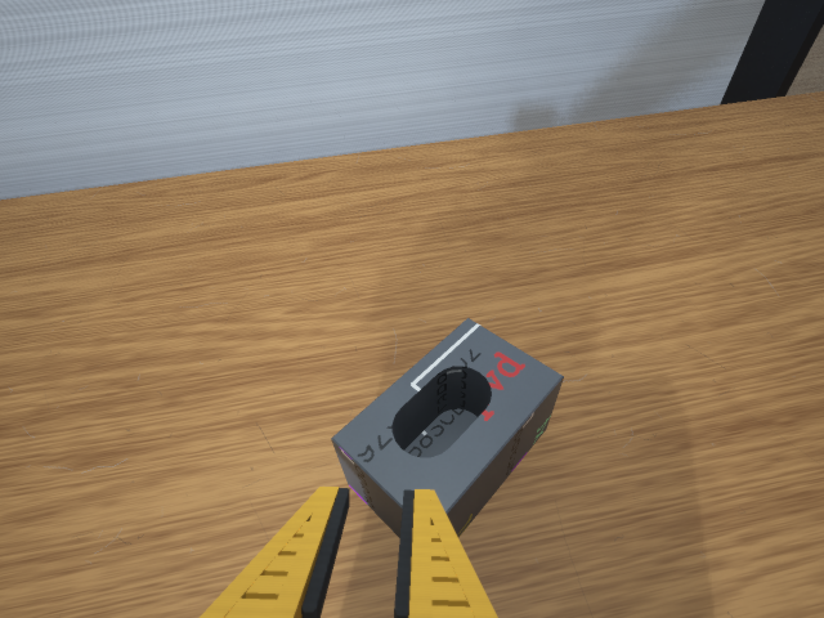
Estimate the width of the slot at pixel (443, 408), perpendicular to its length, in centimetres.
1.9
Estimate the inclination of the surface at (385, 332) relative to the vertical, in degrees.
90
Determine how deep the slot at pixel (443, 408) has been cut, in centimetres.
2.6
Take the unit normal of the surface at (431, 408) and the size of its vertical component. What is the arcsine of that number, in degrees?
0
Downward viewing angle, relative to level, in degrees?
46
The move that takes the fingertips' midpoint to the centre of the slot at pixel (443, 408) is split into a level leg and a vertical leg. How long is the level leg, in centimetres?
3.6
